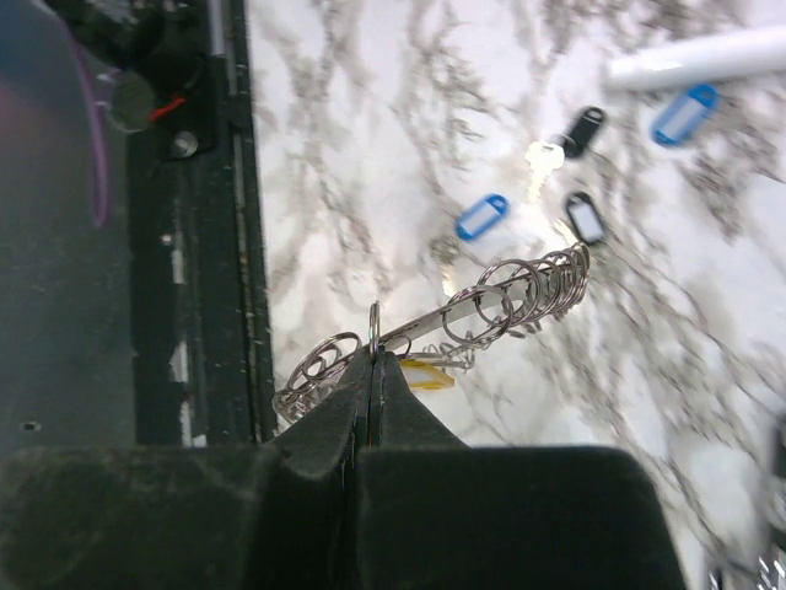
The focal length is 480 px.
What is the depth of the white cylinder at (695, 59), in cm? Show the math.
Physical size ≈ 3.0 cm
Endpoints: (692, 40), (699, 81)
Apparent size = sqrt((699 - 692)^2 + (81 - 40)^2) = 42 px
Distance = focal length * physical size / apparent size = 480 * 3.0 / 42 = 34.3 cm
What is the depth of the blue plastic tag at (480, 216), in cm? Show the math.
Physical size ≈ 4.8 cm
Endpoints: (457, 233), (506, 199)
Apparent size = sqrt((506 - 457)^2 + (233 - 199)^2) = 60 px
Distance = focal length * physical size / apparent size = 480 * 4.8 / 60 = 38.4 cm
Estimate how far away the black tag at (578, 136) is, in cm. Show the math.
Physical size ≈ 4.8 cm
Endpoints: (566, 156), (598, 108)
Apparent size = sqrt((598 - 566)^2 + (156 - 108)^2) = 58 px
Distance = focal length * physical size / apparent size = 480 * 4.8 / 58 = 39.7 cm
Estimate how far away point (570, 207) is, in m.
0.382
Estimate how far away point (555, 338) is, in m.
0.370
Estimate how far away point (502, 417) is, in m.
0.371
